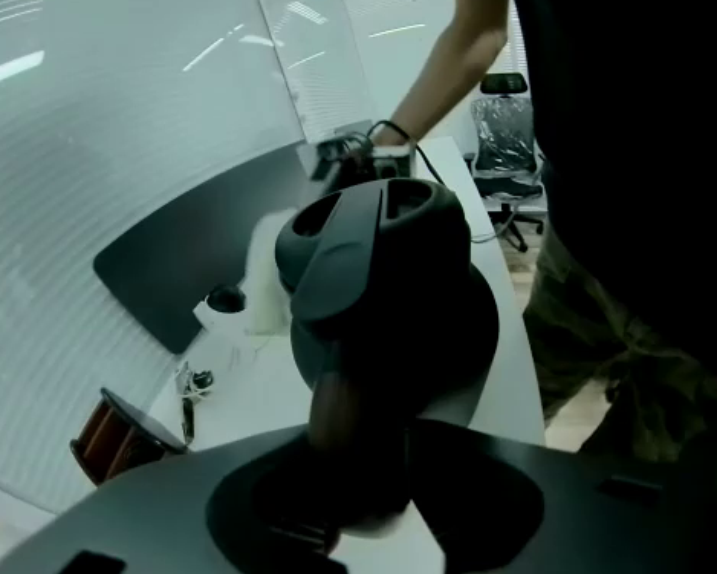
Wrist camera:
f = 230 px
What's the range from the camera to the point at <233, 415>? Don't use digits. Two hundred seventy-six millimetres
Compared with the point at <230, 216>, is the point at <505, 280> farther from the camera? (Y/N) N
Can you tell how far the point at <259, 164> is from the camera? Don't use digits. Six hundred ten millimetres
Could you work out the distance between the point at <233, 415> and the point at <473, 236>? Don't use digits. Five hundred thirty-seven millimetres
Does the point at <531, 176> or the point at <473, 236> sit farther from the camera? The point at <531, 176>
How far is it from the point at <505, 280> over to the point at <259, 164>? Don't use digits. Six hundred eighty-four millimetres
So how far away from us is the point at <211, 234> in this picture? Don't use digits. Four hundred seventy-seven millimetres
